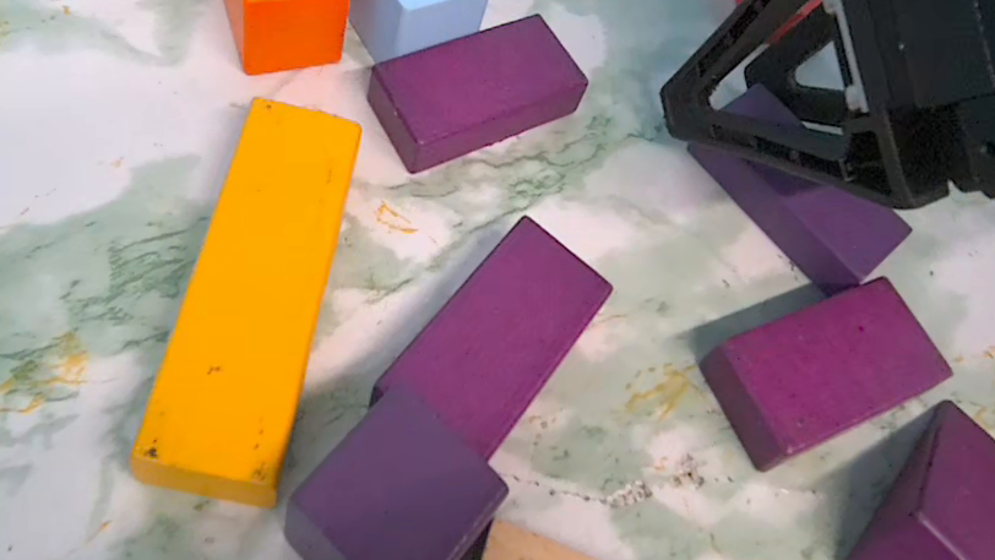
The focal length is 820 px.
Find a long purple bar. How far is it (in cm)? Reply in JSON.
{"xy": [472, 91], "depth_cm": 23.6}
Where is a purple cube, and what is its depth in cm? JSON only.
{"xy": [398, 499], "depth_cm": 15.7}
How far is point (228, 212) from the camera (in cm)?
19.8
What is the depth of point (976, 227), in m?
0.267
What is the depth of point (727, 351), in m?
0.208
